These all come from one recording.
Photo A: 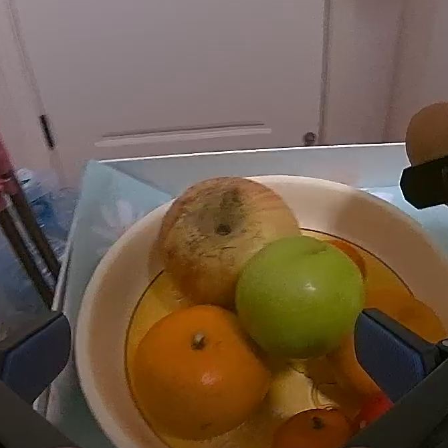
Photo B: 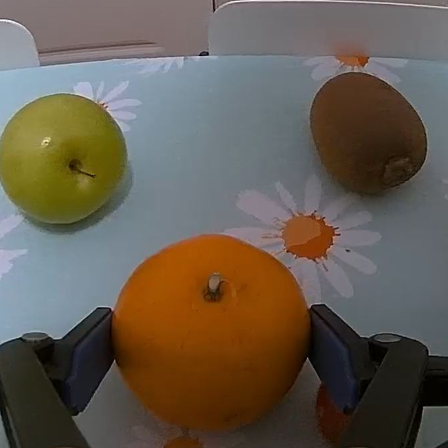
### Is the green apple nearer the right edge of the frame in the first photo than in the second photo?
yes

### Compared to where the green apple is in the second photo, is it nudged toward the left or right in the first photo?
right

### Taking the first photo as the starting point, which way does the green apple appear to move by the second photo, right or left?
left

